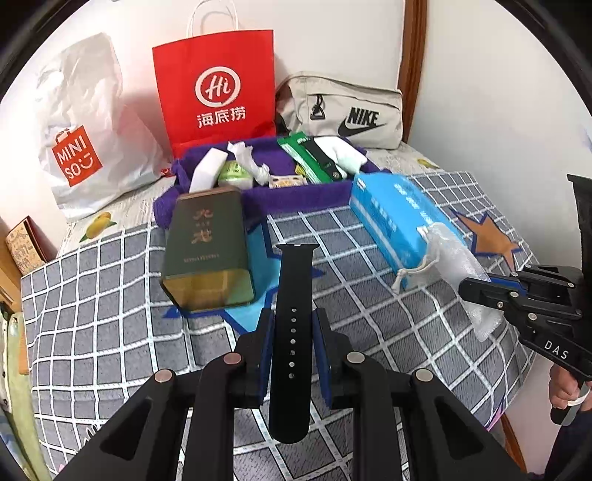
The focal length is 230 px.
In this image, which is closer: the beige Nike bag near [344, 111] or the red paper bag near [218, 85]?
The red paper bag, by the look of it.
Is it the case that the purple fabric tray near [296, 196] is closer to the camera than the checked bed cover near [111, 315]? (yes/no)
No.
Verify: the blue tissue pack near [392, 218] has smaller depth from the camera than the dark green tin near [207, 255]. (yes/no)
No.
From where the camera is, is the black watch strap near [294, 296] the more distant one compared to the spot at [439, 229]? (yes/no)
No.
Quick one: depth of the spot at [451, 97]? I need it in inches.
Around 17.0 in.
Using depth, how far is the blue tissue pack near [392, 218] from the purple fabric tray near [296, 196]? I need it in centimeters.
That's roughly 12.9 cm.
